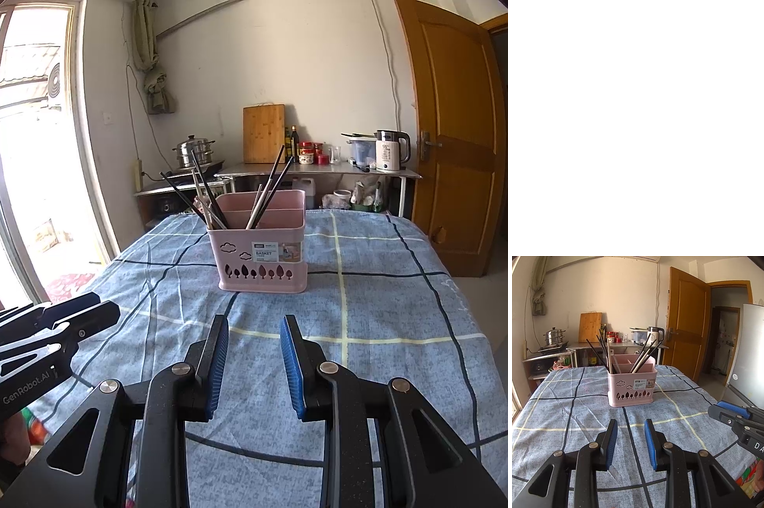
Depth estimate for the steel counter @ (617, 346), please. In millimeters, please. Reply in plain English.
It's 1276mm away.
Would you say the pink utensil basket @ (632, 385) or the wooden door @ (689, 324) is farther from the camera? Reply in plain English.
The more distant is the wooden door.
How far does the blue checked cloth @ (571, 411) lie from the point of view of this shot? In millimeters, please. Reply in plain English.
The blue checked cloth @ (571, 411) sits about 315mm away.
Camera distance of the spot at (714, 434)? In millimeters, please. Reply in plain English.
Its depth is about 270mm.
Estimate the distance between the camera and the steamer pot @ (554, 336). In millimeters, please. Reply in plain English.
I'd estimate 1111mm.
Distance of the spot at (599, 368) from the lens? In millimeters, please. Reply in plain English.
It's 635mm away.
